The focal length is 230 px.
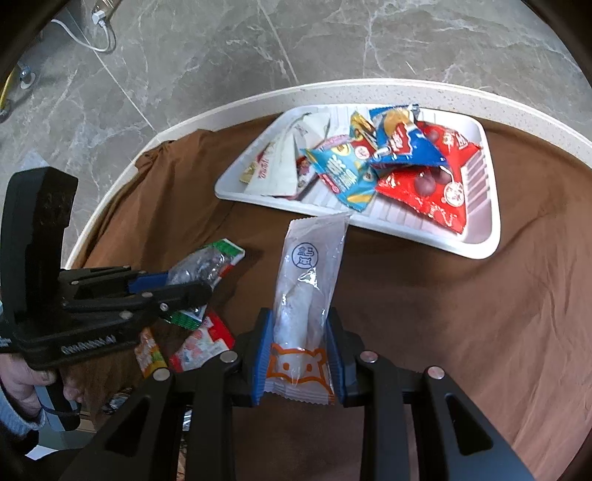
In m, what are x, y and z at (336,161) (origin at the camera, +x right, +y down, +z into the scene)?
(0.033, -0.079, 0.178)

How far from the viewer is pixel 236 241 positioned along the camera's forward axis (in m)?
0.226

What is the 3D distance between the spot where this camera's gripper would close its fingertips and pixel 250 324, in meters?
0.064

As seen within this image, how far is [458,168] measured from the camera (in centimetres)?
13.3

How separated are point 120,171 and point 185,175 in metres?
0.292

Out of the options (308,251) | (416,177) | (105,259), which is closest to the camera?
(308,251)

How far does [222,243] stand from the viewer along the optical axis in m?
0.171

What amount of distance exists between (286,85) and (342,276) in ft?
1.009

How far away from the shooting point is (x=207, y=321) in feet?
0.601

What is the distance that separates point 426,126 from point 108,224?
63.8cm

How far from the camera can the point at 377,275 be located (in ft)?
0.523

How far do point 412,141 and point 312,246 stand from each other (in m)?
0.107

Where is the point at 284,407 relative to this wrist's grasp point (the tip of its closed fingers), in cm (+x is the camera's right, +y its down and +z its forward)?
(-1.0, 7.2, 0.5)

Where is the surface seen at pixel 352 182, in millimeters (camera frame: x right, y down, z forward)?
(47, -61, 182)

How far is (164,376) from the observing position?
0.203 feet

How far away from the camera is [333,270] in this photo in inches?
4.57

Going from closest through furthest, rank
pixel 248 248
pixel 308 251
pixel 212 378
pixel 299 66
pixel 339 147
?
pixel 212 378, pixel 308 251, pixel 339 147, pixel 248 248, pixel 299 66

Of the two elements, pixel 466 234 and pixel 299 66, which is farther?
pixel 299 66

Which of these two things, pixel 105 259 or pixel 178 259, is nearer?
pixel 178 259

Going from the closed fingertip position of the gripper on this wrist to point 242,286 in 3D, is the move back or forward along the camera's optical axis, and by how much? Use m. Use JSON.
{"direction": "forward", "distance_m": 0.067}

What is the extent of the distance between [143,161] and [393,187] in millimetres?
578

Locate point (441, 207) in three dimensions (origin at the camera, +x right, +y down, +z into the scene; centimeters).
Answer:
(11.0, -3.6, 14.4)

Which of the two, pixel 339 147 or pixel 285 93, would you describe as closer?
pixel 339 147

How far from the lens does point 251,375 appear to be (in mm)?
73

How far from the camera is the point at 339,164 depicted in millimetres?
179

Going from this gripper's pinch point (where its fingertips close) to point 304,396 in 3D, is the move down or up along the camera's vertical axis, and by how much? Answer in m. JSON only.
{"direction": "down", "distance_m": 0.037}

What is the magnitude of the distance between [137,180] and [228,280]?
46.6 centimetres
